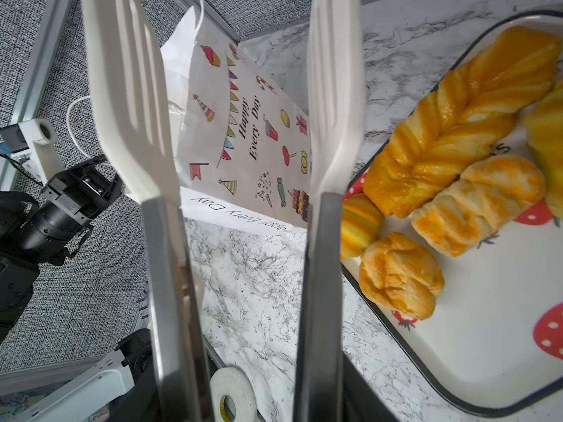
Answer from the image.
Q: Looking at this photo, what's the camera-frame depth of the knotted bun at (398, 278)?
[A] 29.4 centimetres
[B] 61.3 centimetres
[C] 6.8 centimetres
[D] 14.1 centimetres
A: A
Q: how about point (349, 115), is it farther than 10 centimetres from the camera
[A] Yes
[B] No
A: B
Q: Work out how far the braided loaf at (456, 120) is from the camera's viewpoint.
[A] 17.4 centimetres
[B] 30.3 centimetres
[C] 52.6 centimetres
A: B
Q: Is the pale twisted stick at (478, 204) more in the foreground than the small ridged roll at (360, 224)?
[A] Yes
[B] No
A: A
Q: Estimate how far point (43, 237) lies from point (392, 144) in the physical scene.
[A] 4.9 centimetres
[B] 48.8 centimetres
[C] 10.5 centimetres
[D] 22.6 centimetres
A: B
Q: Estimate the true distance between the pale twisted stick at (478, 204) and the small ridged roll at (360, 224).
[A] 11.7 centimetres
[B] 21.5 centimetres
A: A
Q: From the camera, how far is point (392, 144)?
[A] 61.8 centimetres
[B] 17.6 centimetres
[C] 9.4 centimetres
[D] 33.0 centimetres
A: D
